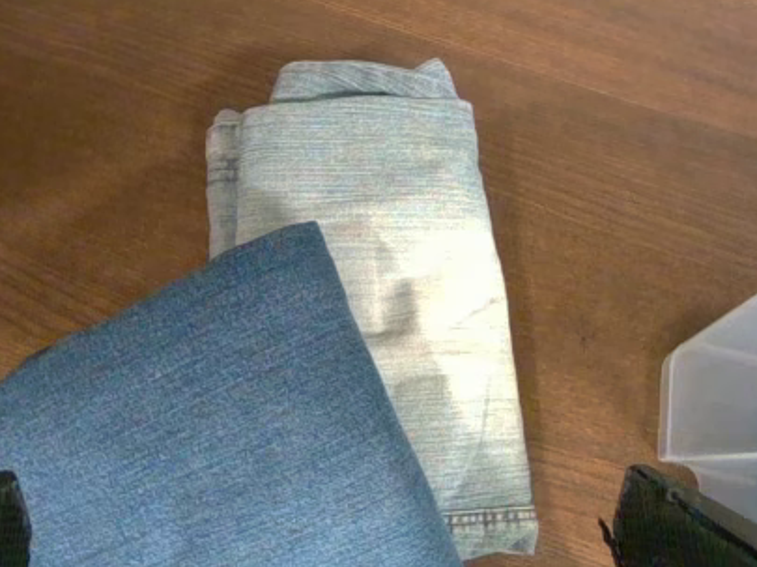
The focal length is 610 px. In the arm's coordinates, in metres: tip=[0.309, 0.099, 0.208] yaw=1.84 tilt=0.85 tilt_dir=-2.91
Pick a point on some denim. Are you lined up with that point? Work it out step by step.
Denim: at (195, 433)
Going straight down, the gripper lands at: (304, 523)
Offset right in the image ≈ -0.042 m
Offset up in the image ≈ 0.031 m
Image right, in the arm's axes = (cos(yaw), sin(yaw)) = (cos(1.84), sin(1.84)) = (-0.266, 0.964)
Image up, in the arm's axes = (-sin(yaw), cos(yaw)) = (-0.964, -0.266)
Move = offset right × image right + offset up × image up = -0.042 × (-0.266, 0.964) + 0.031 × (-0.964, -0.266) = (-0.019, -0.049) m
Target = tip + move = (0.309, 0.099) + (-0.019, -0.049) = (0.290, 0.050) m
Distance to move = √((-0.019)² + (-0.049)²) = 0.053 m
Lined up (within 0.02 m)? 0.053 ≥ 0.02, so no
